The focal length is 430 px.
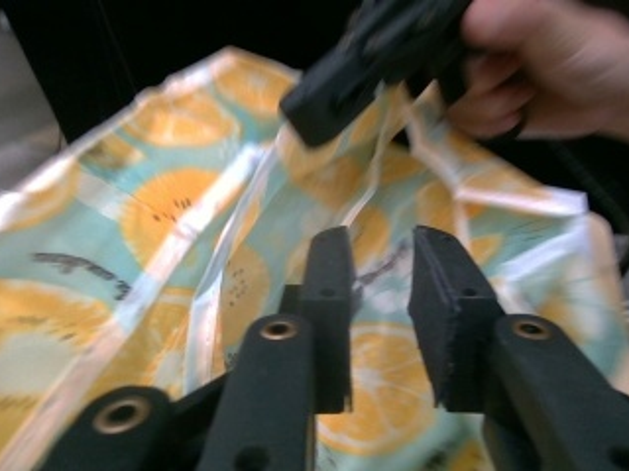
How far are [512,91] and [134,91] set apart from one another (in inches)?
54.11

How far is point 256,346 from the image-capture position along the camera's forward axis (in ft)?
0.217

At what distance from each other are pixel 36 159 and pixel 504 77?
1936mm

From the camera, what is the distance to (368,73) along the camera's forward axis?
6.83 inches

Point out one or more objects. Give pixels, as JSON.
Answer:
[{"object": "bag", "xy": [160, 207]}]

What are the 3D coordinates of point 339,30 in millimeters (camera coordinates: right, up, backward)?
(67, 545, -1122)

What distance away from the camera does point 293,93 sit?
170 mm

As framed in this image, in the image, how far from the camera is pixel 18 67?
5.010 feet

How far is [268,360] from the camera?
0.064 m

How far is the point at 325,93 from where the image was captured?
0.169 metres

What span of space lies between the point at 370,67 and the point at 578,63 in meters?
0.107

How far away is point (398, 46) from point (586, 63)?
0.327ft

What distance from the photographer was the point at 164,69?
1.389m

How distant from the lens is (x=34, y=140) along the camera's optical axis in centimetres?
163.4

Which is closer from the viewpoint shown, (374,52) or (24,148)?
(374,52)

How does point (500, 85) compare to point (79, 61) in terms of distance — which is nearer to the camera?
point (500, 85)

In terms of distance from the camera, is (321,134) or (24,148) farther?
(24,148)

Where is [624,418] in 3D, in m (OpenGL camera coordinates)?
(0.034, -0.020, -0.045)
